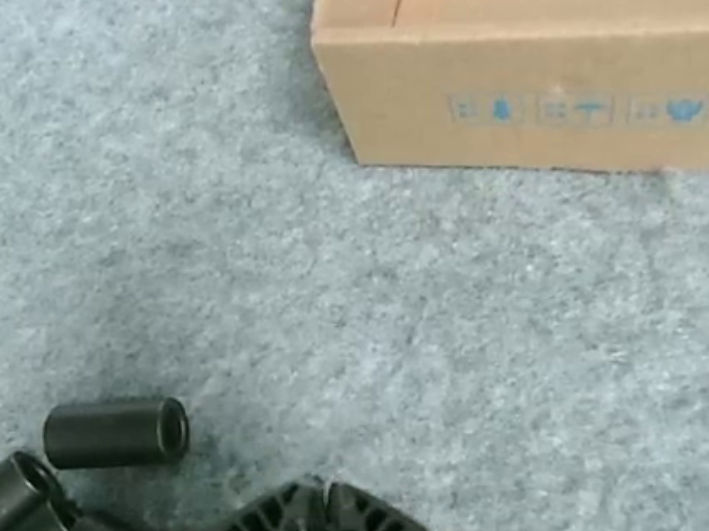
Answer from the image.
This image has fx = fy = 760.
What would you say the width of the sleeves is?

1.7cm

what length is the sleeves

3.8cm

depth of the sleeves

19.6cm

